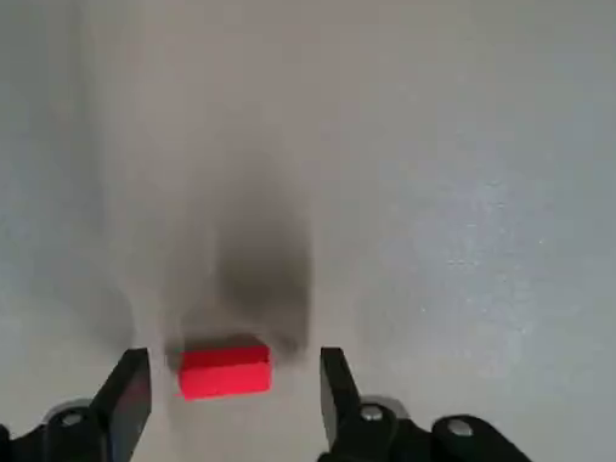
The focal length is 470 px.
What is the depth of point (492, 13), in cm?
14.1
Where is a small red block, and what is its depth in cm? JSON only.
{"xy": [226, 371], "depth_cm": 16.0}
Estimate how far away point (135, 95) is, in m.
0.150
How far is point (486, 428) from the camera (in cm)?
9.8
